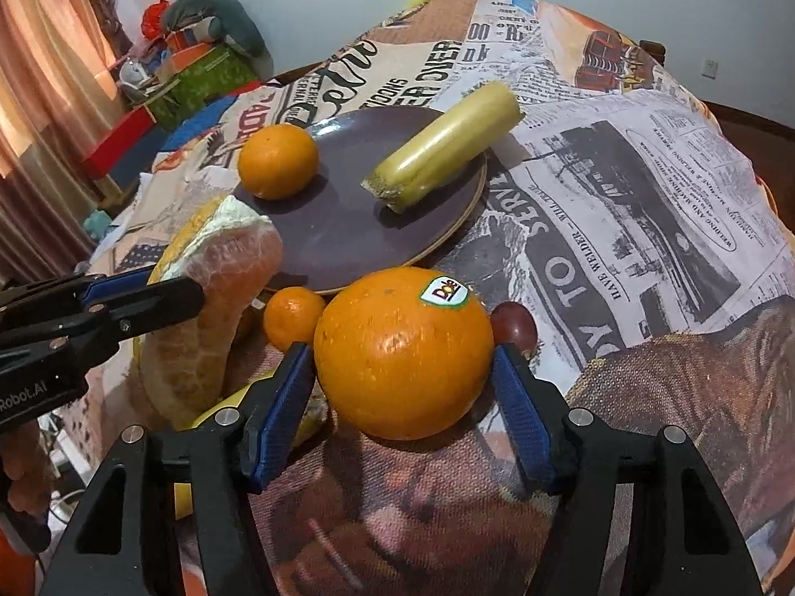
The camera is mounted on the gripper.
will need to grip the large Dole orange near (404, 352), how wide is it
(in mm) About 61 mm
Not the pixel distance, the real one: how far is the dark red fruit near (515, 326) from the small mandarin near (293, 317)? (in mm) About 96 mm
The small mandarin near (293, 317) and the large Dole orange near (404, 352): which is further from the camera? The small mandarin
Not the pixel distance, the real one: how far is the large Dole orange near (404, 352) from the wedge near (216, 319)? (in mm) About 97 mm
